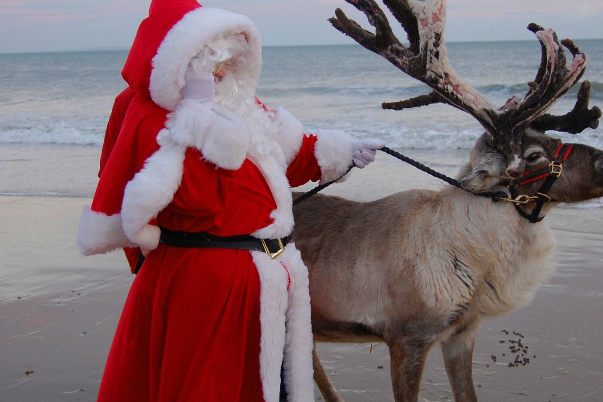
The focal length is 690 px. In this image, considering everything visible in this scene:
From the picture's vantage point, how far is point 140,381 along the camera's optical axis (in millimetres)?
2971

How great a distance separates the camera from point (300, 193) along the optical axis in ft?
13.7

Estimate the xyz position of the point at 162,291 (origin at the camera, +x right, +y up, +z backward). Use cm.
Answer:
(-57, -37, -287)

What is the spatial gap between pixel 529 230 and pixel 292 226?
1233 mm

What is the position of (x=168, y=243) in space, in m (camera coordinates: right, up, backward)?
(-0.56, -0.18, -2.96)

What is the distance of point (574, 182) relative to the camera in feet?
11.3

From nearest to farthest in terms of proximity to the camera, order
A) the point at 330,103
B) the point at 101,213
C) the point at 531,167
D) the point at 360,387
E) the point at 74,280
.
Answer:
the point at 101,213 → the point at 531,167 → the point at 360,387 → the point at 74,280 → the point at 330,103

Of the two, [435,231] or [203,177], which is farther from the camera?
[435,231]

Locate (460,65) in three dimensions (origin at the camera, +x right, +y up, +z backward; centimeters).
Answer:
(1039, 885, -4476)

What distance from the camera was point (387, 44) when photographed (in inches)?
149

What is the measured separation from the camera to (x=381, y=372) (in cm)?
487

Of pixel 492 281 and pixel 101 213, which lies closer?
pixel 101 213

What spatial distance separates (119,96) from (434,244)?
1.70 m

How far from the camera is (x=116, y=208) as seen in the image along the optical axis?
2.76 m

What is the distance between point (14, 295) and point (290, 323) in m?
4.08

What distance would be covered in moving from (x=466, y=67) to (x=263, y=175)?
42.3 meters

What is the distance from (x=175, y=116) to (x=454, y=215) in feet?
5.17

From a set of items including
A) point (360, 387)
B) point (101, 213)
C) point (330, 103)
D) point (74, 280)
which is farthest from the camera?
point (330, 103)

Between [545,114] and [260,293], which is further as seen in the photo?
[545,114]

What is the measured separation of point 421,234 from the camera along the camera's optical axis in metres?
3.57

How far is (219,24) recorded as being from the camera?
9.20ft

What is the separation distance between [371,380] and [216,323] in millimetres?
2228

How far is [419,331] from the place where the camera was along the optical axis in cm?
343
